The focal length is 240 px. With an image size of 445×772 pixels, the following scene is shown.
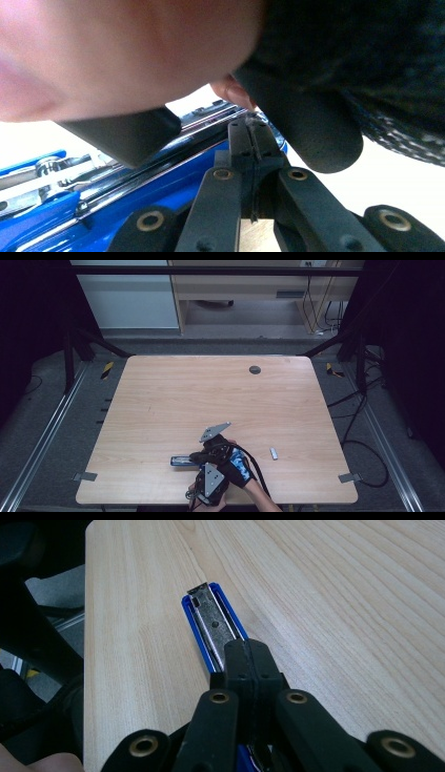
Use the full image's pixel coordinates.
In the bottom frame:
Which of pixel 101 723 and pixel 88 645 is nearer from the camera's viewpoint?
pixel 101 723

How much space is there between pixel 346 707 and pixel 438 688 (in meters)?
0.04

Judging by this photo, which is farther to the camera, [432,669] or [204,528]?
[204,528]

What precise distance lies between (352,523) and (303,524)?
3.9 centimetres

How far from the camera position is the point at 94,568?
0.859 ft

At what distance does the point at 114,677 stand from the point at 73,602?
1.45 m

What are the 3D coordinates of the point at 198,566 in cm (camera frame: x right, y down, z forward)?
(-2.2, -7.1, 21.6)

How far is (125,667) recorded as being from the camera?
0.18m

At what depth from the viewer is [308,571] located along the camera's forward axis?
178 millimetres

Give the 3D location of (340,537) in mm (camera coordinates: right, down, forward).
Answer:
(93, -86, 187)

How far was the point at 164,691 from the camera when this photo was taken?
0.520ft

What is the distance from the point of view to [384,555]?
0.546 feet

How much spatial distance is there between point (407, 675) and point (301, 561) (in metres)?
0.11

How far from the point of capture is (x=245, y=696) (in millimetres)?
80

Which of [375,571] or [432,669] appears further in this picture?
[375,571]

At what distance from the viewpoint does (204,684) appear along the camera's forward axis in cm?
15.4

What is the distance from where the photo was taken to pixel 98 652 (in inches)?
7.65
